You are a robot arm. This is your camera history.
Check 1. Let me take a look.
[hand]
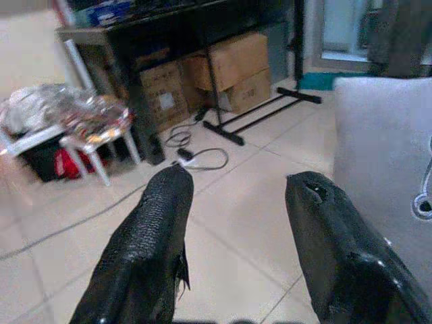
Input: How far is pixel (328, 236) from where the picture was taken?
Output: I'd estimate 6.7 centimeters.
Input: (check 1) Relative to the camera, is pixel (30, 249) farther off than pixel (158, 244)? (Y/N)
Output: Y.
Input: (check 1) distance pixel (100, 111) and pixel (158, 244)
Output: It's about 126.1 centimeters.
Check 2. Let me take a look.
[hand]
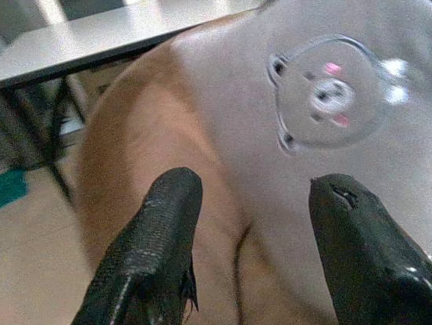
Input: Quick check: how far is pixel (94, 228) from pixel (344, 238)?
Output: ~38.1 centimeters
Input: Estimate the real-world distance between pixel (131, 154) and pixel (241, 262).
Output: Roughly 30.2 centimeters.
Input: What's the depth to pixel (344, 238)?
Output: Depth: 7.2 centimeters.
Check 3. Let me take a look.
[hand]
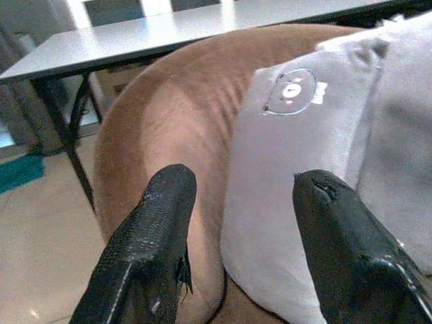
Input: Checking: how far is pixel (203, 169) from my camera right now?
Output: Close to 55.7 centimeters.
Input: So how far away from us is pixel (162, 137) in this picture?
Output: The depth is 49.8 centimeters.
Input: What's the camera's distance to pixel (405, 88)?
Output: Roughly 38.0 centimeters.
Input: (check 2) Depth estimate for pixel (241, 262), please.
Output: It's about 61.0 centimeters away.
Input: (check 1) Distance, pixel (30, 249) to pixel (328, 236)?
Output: About 134.5 centimeters.
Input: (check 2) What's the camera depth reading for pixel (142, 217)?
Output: Roughly 7.0 centimeters from the viewpoint.
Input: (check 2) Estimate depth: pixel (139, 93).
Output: 53.8 centimeters, roughly.
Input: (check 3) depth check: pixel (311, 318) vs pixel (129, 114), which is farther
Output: My answer is pixel (129, 114).
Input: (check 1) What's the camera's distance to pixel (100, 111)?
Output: Looks like 119.6 centimeters.
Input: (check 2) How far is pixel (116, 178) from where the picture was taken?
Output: It's about 43.4 centimeters away.
